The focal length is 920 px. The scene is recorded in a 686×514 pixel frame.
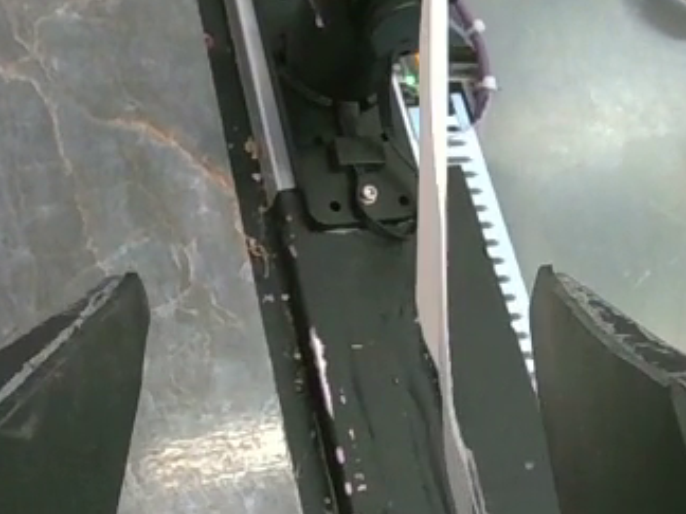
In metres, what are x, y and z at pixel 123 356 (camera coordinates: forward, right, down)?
(0.134, -0.032, 0.014)

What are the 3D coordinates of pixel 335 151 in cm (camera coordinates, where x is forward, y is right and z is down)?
(49.4, -0.4, -5.8)

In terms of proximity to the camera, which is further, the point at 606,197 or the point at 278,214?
the point at 606,197

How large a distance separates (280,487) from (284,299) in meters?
0.097

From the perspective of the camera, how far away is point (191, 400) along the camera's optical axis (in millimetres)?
433

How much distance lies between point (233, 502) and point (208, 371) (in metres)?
0.061

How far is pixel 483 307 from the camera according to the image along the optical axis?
1.626 feet

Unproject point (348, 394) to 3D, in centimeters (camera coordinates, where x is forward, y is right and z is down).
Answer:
(45.6, 0.3, 6.7)

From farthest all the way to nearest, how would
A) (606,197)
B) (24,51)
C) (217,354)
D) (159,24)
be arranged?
(606,197) → (159,24) → (24,51) → (217,354)

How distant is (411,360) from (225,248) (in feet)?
0.363

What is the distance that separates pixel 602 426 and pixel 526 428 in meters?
0.377

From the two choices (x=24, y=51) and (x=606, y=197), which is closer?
(x=24, y=51)

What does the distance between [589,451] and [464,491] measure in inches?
13.53

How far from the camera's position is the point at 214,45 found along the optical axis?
0.520 metres

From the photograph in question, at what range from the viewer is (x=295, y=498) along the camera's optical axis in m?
0.430

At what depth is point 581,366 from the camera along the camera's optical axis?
11.9cm

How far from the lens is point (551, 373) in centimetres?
13.6

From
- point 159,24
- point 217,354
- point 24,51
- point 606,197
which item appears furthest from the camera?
point 606,197

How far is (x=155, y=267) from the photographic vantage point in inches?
17.84

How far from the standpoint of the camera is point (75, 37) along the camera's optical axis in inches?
19.31

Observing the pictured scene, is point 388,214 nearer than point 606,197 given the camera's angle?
Yes

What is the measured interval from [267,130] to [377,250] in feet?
0.295

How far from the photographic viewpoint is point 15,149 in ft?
1.493
